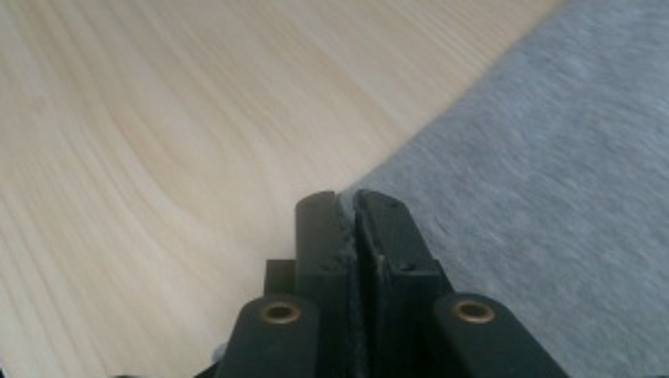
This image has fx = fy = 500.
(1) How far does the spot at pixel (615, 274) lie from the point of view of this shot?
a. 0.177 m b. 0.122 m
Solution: b
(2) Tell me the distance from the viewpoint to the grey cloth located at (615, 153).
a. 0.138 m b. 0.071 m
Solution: a
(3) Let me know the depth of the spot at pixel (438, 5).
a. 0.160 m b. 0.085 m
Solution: a
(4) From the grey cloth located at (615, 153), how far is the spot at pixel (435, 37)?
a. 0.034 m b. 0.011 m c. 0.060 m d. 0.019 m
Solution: c
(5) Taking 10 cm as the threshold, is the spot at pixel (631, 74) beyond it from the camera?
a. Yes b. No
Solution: a
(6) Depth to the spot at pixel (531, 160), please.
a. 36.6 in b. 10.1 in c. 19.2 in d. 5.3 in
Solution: d
